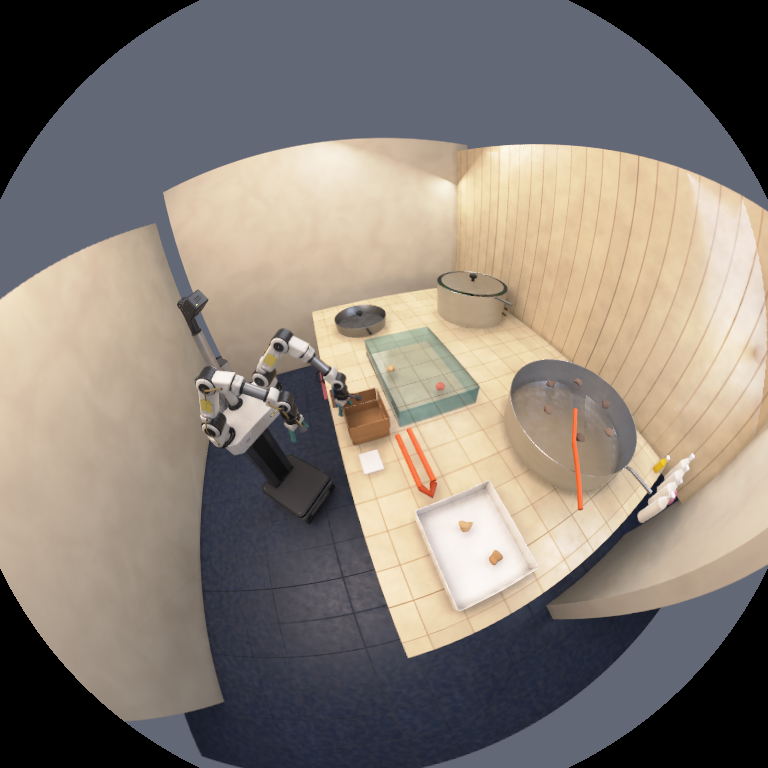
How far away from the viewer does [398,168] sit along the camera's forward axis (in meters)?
1.952

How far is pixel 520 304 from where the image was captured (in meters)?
2.038

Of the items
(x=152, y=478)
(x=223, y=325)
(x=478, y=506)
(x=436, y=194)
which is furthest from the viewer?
(x=223, y=325)

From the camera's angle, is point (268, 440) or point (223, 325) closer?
point (268, 440)

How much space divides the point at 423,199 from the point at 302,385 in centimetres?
253.1

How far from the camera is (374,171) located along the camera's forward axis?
192.4 cm

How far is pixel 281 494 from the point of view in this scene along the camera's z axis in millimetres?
1685

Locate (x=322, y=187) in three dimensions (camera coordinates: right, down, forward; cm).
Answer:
(-58.8, -187.9, 190.5)

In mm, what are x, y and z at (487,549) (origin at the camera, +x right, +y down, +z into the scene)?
(420, 672, 834)

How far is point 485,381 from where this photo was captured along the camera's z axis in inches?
61.30

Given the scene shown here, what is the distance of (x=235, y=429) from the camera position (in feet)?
3.545

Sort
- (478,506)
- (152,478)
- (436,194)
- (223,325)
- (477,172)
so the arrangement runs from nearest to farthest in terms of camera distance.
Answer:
1. (478,506)
2. (152,478)
3. (477,172)
4. (436,194)
5. (223,325)

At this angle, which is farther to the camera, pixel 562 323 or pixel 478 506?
pixel 562 323

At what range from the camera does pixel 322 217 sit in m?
2.112

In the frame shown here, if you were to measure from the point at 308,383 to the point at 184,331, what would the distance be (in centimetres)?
164.6

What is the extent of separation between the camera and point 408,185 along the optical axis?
6.897 ft

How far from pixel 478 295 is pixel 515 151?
146.1 cm

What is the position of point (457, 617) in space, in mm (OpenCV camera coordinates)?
(272, 865, 644)

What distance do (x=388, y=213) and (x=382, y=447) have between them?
2.322 metres

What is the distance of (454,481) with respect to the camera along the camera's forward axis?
109.0 cm

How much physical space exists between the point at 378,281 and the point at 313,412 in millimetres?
1619

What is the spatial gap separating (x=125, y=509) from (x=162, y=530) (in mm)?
384

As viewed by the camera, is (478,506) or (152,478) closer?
(478,506)
